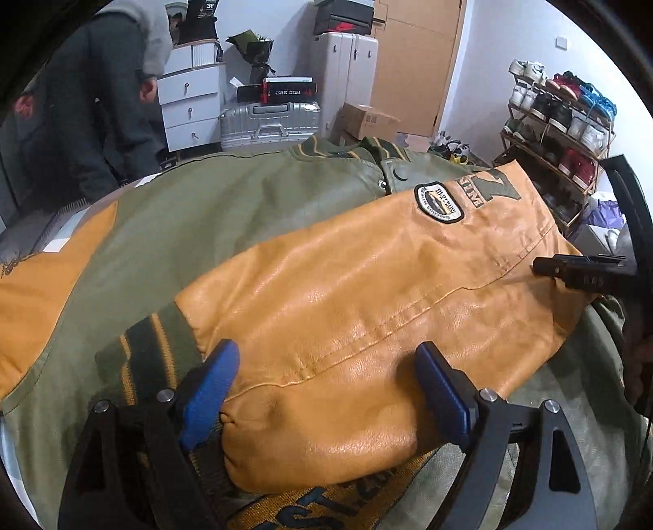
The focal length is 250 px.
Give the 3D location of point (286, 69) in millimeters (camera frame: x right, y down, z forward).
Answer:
(-248, -1274, 1151)

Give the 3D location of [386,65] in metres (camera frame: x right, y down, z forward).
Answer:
(0.403, -1.427, 1.225)

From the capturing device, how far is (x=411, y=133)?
1.669 meters

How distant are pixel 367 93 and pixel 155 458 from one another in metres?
1.442

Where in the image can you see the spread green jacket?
[196,228]

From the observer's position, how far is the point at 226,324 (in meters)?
0.123

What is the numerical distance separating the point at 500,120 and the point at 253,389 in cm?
186.6

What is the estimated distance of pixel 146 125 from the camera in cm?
91.7

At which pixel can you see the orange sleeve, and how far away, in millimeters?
(367,309), 132 millimeters

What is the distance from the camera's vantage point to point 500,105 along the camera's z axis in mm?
1059

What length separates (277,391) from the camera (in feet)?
0.340

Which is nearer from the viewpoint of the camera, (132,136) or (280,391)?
(280,391)

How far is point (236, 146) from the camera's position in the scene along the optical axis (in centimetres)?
98.1

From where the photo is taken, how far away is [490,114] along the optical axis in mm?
1171

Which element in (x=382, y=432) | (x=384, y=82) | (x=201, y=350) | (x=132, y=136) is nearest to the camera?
(x=382, y=432)

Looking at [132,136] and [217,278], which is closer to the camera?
[217,278]

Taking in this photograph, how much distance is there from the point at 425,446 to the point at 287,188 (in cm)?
23.7

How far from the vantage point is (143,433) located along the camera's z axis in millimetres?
51

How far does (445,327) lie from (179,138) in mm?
1458
